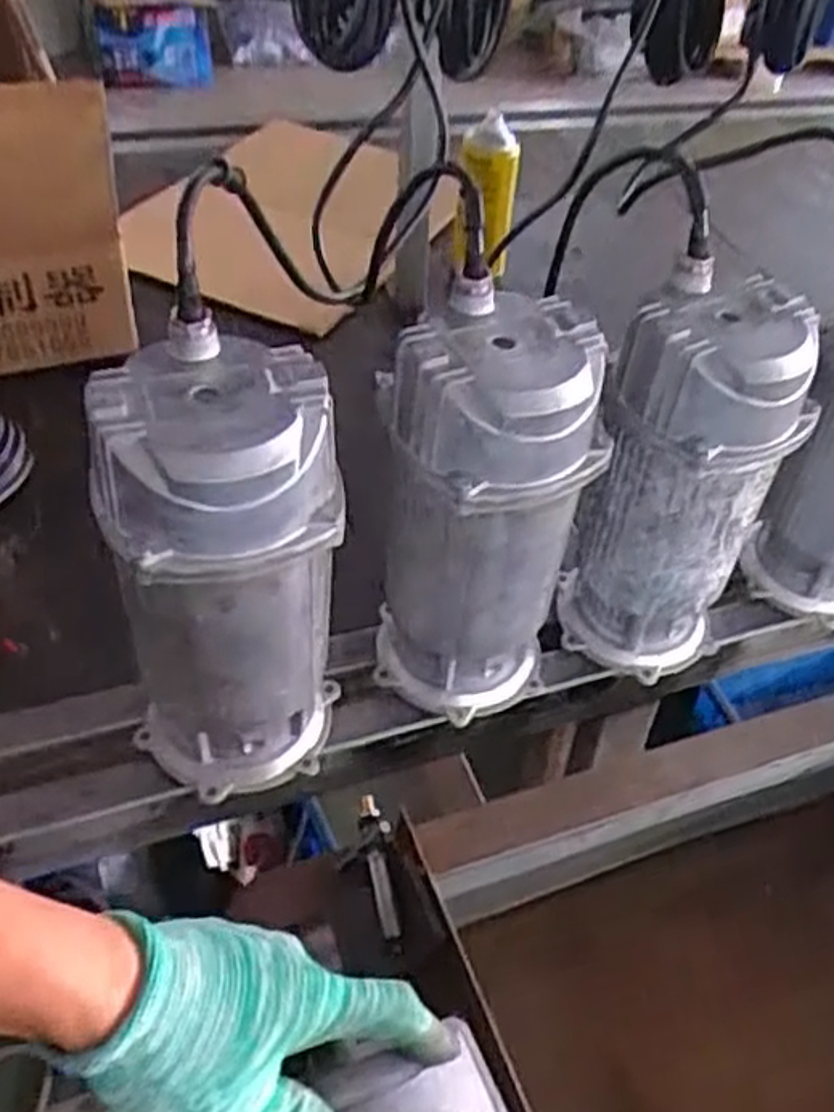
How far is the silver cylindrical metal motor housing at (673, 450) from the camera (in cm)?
72.9
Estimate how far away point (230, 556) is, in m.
0.559
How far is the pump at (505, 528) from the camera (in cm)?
68.1
